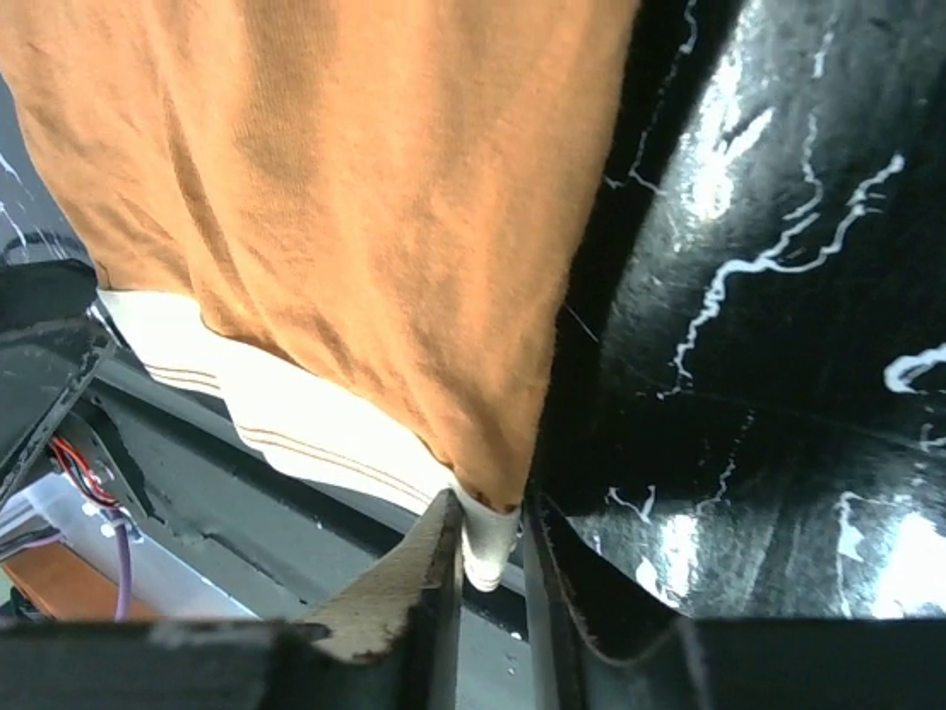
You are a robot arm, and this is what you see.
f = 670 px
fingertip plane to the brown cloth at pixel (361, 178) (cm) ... 1.7
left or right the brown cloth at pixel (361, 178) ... left
